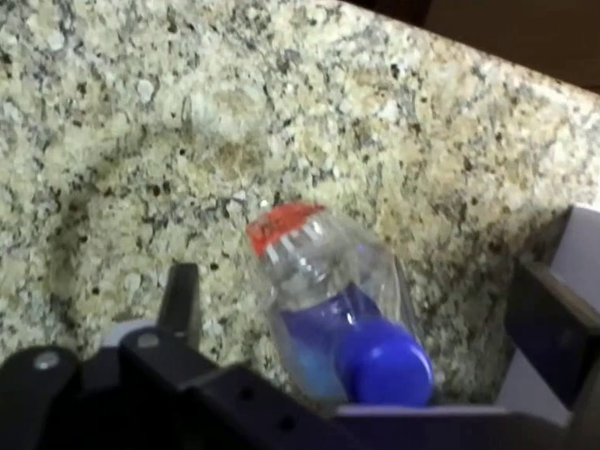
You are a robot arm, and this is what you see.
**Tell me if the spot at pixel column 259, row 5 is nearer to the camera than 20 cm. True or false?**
false

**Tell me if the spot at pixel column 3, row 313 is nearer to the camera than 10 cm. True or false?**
false

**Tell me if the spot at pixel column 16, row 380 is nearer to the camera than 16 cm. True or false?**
true

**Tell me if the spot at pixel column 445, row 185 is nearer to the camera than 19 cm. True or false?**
false

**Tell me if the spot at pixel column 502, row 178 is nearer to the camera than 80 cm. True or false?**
true

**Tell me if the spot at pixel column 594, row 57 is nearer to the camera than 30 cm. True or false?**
false

